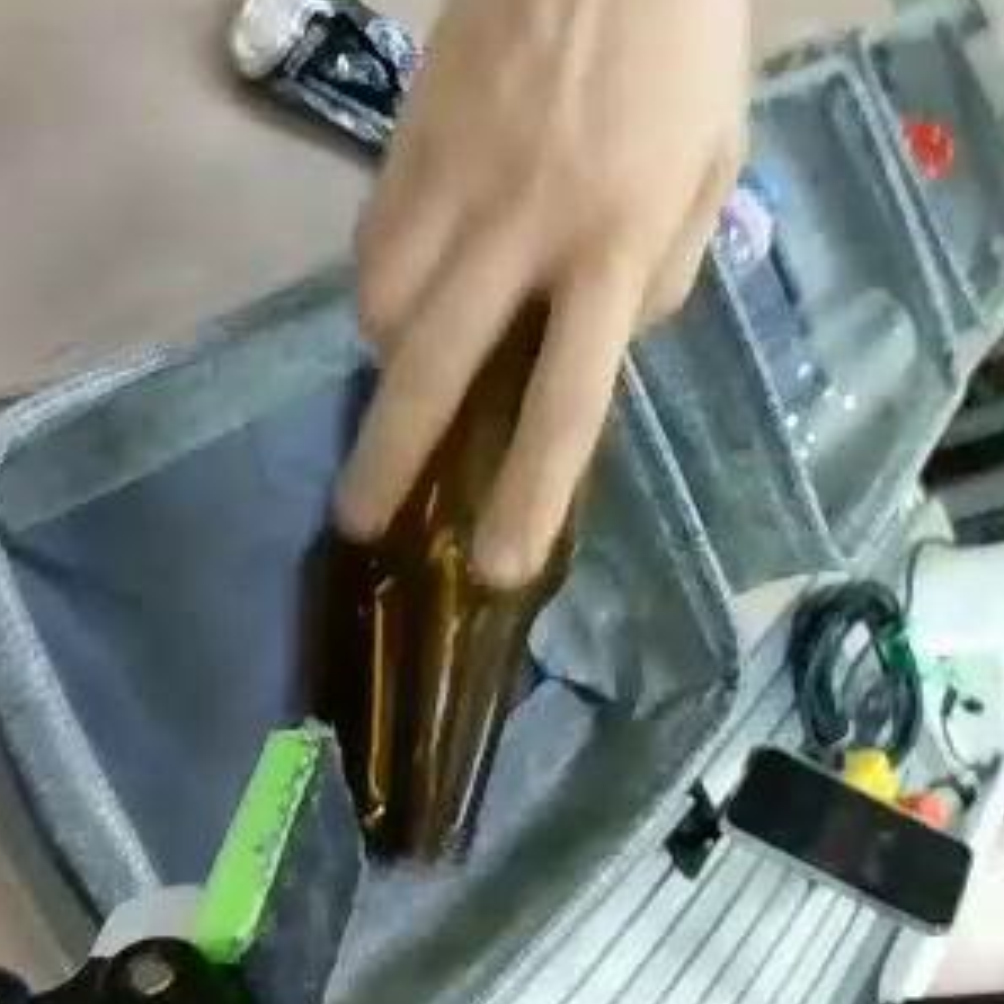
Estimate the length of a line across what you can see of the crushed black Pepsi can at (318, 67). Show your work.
Physical size ≈ 5.0 cm
Edge pixels: (293, 108), (360, 2)
Size in pixels = √((360 - 293)² + (108 - 2)²) = 125 px
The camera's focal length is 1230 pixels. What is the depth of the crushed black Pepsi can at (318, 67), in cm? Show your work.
Distance from the camera = focal length · physical size / size in pixels = 1230 · 5.0 / 125 = 49.2 cm
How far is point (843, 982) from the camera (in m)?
0.848
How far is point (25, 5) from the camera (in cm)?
42.1
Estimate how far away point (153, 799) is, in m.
0.372
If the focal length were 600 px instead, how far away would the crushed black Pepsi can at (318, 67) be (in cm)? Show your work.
Distance from the camera = focal length · physical size / size in pixels = 600 · 5.0 / 125 = 24.0 cm
